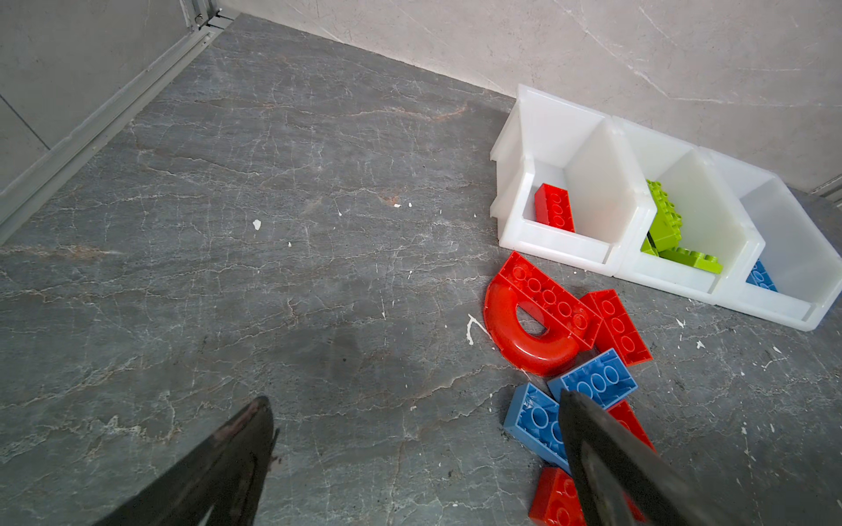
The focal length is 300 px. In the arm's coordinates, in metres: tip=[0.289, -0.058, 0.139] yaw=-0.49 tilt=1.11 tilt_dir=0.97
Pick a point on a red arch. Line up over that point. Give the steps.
Red arch: pixel (523, 336)
Spot straight below the gripper: (375, 451)
Error right in the image ≈ 0.116 m
Error up in the image ≈ 0.076 m
Image right, in the arm's axes = (cos(yaw), sin(yaw)) = (cos(-0.49), sin(-0.49)) = (0.882, -0.471)
Image up, in the arm's axes = (-sin(yaw), cos(yaw)) = (0.471, 0.882)
Move = error right · image right + error up · image up = 0.116 · (0.882, -0.471) + 0.076 · (0.471, 0.882) = (0.138, 0.012) m
New position = tip + move = (0.289, -0.058) + (0.138, 0.012) = (0.427, -0.046) m
Length of the move = √(0.138² + 0.012²) = 0.139 m
Lined up before the move (within 0.02 m)? 0.139 ≥ 0.02, so no
